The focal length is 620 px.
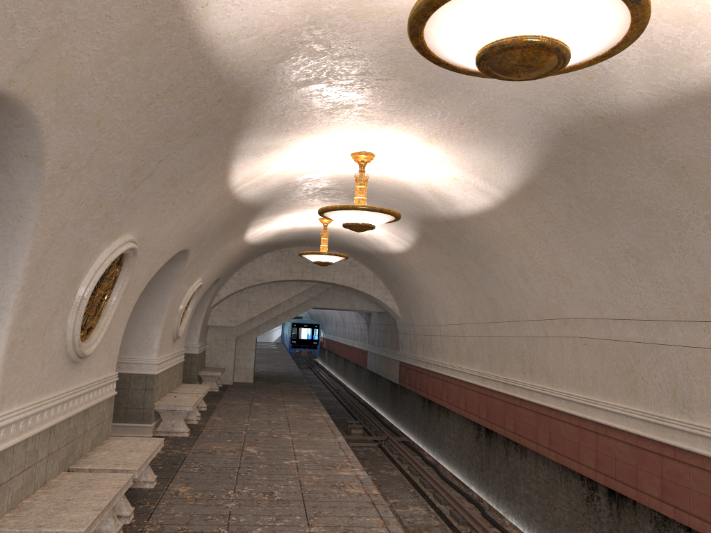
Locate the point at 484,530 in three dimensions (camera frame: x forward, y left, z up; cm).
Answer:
(875, -184, -375)

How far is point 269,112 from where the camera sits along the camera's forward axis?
17.6 ft

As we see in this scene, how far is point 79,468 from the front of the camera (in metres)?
5.61

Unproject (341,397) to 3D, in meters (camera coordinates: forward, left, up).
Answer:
(24.52, 0.57, -5.21)

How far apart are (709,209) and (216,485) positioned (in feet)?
18.9

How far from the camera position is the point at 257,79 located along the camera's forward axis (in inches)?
179

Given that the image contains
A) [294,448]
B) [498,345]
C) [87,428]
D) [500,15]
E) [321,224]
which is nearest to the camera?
[500,15]

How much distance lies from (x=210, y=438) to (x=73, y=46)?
26.3ft

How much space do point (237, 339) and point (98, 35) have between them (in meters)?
16.5

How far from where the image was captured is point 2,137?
315cm

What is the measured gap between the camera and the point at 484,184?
7276 mm

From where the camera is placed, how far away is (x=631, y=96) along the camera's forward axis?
4.37m

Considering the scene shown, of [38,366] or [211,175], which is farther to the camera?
[211,175]

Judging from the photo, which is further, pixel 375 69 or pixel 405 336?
pixel 405 336

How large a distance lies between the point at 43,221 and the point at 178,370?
9123 mm

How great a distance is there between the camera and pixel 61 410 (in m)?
5.29

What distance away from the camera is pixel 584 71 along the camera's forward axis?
437 cm

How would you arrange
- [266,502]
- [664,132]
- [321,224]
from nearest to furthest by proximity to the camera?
[664,132]
[266,502]
[321,224]

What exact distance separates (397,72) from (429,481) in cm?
870

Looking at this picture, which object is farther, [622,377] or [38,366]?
[622,377]

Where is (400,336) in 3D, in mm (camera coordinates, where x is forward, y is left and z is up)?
(17683, -1306, -2004)

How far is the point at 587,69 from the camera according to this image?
171 inches

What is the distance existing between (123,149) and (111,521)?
126 inches
